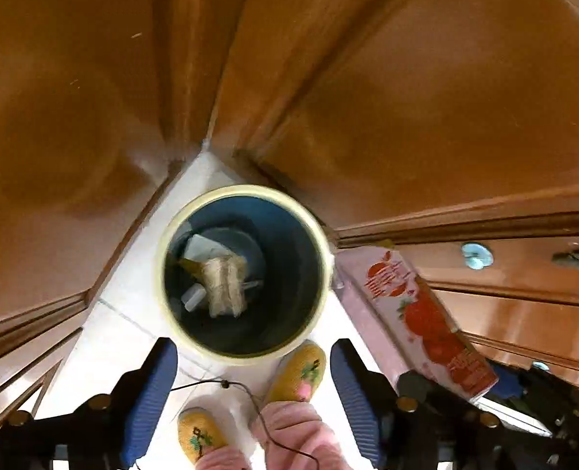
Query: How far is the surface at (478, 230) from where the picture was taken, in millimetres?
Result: Maybe 261 mm.
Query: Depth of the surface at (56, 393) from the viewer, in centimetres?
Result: The depth is 43.5 cm.
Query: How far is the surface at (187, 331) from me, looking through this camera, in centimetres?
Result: 37.7 cm, roughly.
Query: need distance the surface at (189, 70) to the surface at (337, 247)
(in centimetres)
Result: It comes to 41.9 cm.
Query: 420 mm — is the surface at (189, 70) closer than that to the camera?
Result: Yep
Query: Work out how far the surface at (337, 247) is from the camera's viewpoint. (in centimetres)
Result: Its depth is about 56.7 cm.
